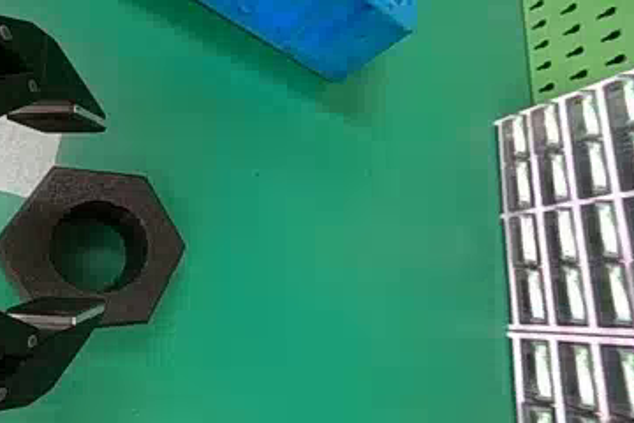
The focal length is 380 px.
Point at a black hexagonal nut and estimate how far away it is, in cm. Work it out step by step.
Location: (108, 198)
Endpoints: (14, 215), (174, 268)
Apparent size = √((174 - 14)² + (268 - 215)²) = 169 px
Actual size ≈ 8.4 cm
Depth = focal length × actual size / apparent size = 380 × 8.4 / 169 = 18.9 cm
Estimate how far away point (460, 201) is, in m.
0.513
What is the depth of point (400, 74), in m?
0.487
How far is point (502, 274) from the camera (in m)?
0.544
